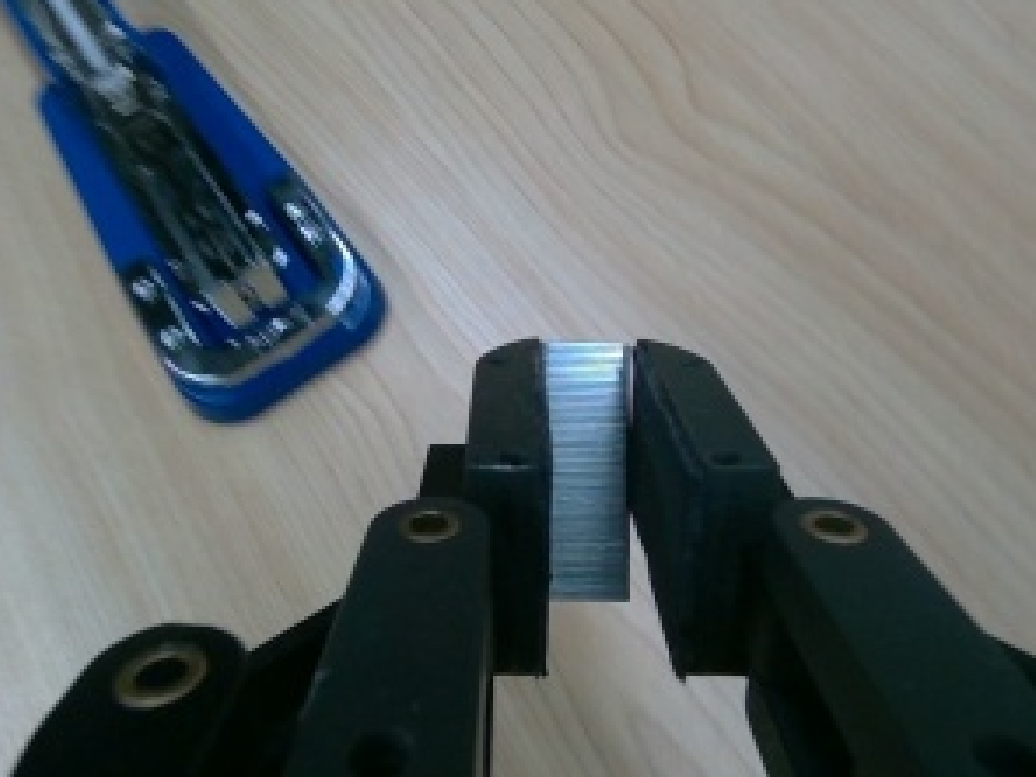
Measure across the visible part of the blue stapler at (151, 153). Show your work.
True size ≈ 5.0 cm
Opposite edges: (81, 193), (237, 106)
Apparent size = √((237 - 81)² + (193 - 106)²) = 179 px
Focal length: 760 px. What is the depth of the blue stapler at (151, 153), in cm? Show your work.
Distance from the camera = focal length × true size / apparent size = 760 × 5.0 / 179 = 21.2 cm
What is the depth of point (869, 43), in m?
0.23
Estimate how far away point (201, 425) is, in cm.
19.5
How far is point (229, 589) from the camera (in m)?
0.18
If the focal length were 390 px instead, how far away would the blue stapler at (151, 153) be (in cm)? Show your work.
Distance from the camera = focal length × true size / apparent size = 390 × 5.0 / 179 = 10.9 cm
